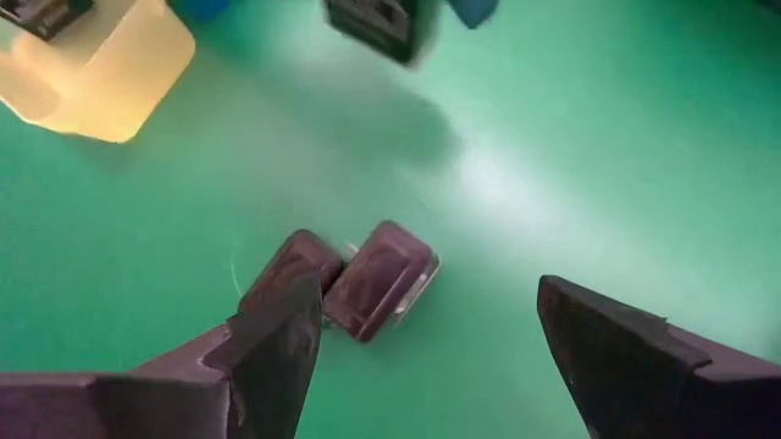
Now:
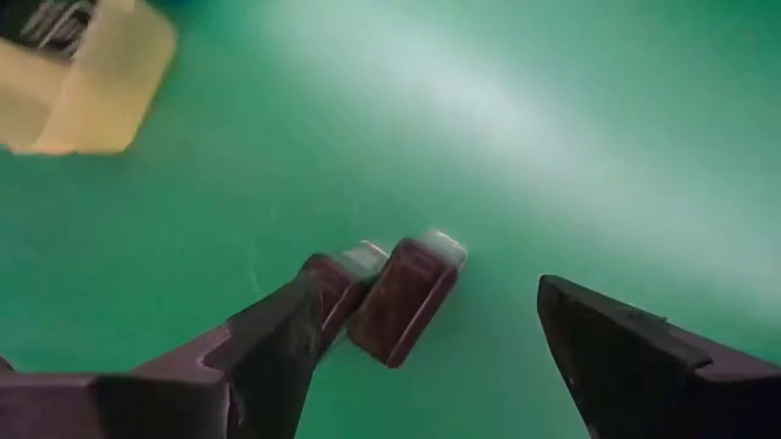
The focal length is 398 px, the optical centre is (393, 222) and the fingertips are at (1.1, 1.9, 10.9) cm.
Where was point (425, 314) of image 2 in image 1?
[398, 291]
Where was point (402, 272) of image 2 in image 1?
[379, 250]
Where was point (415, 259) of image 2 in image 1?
[392, 239]
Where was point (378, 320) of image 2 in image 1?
[353, 294]
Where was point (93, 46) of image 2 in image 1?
[117, 41]
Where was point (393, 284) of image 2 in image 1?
[370, 262]
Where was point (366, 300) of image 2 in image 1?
[343, 275]
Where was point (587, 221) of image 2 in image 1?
[553, 234]
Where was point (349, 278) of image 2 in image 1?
[329, 254]
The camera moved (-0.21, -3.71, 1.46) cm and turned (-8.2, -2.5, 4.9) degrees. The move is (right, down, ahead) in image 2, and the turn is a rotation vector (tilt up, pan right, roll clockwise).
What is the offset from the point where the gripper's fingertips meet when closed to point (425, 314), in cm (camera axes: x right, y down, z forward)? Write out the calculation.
Same point in image 1: (398, 291)
Lens distortion: small
With the camera's turn undone = (398, 291) rotated by (8.2, 2.5, -4.9) degrees = (419, 232)
Shift in y = 232 − 314 = -82 px
Pixels from centre = 232 − 222 = 10 px
Depth = (focal length × move down − pixels from centre × move ahead) / shift = (398 × (-3.71) − 10 × 1.46) / (-82) = (-1476.58 − 14.6) / (-82) = -1491.18 / (-82) = 18.2 cm
Right of the camera = (x − centre x) × depth / focal length = (425 − 393) × 18.2 / 398 = 1.5 cm
Down from the camera = (y − centre y) × depth / focal length = (314 − 222) × 18.2 / 398 = 4.2 cm
From the fingertips = (right, down, depth) − fingertips = (1.5, 4.2, 18.2) − (1.1, 1.9, 10.9) = (0.4, 2.3, 7.3) cm
Would the fingertips close on that exact spot? no
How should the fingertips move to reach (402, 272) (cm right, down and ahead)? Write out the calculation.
Same point in image 1: (379, 250)
Lens distortion: small
With the camera's turn undone = (379, 250) rotated by (8.2, 2.5, -4.9) degrees = (396, 193)
Shift in y = 193 − 272 = -79 px
Pixels from centre = 193 − 222 = -29 px
Depth = (focal length × move down − pixels from centre × move ahead) / shift = (398 × (-3.71) − (-29) × 1.46) / (-79) = (-1476.58 − (-42.34)) / (-79) = -1434.24 / (-79) = 18.2 cm
Right of the camera = (x − centre x) × depth / focal length = (402 − 393) × 18.2 / 398 = 0.4 cm
Down from the camera = (y − centre y) × depth / focal length = (272 − 222) × 18.2 / 398 = 2.3 cm
From the fingertips = (right, down, depth) − fingertips = (0.4, 2.3, 18.2) − (1.1, 1.9, 10.9) = (-0.7, 0.4, 7.3) cm
Would the fingertips close on that exact spot? no
